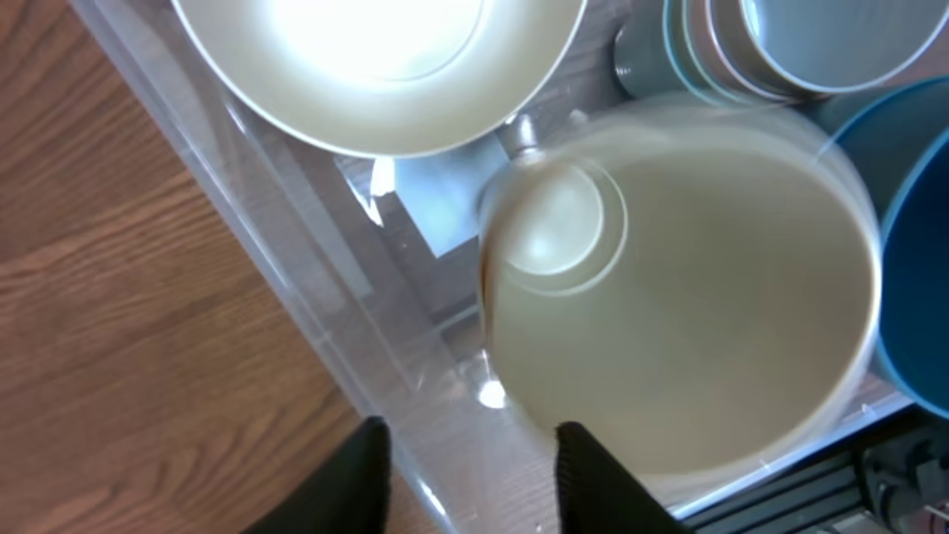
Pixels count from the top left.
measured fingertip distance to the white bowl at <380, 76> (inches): 8
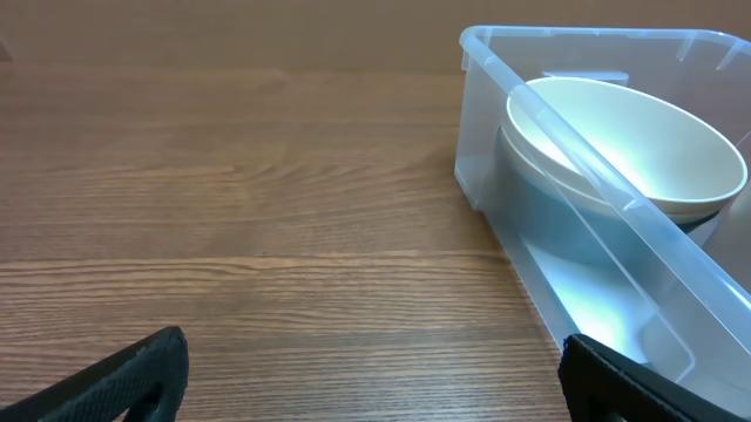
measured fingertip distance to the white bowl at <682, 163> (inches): 13
